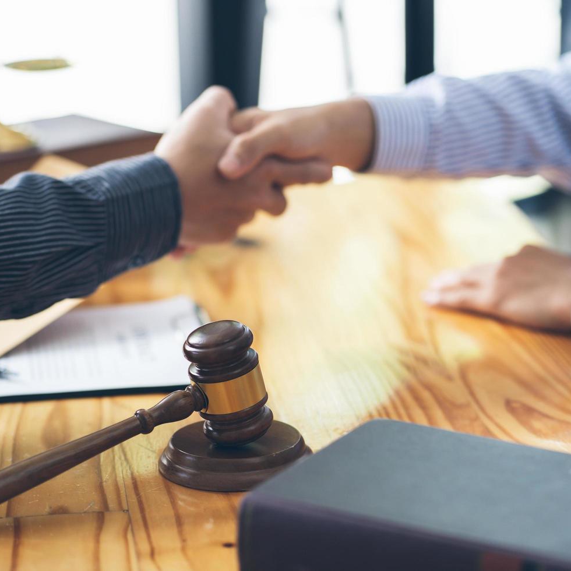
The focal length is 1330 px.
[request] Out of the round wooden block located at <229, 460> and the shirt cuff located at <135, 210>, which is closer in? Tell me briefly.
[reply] the round wooden block
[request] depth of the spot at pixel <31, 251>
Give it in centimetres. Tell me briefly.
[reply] 103.4cm, roughly.
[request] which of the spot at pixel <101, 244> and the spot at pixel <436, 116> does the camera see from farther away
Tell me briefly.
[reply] The spot at pixel <436, 116> is the more distant one.
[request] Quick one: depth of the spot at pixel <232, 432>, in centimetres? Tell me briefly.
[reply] Roughly 87.6cm from the viewpoint.
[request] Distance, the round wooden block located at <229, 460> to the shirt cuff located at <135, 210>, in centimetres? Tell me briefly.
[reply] Roughly 32.8cm in a straight line.
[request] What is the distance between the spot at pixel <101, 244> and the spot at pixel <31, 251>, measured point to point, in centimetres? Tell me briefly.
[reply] Around 7.7cm.
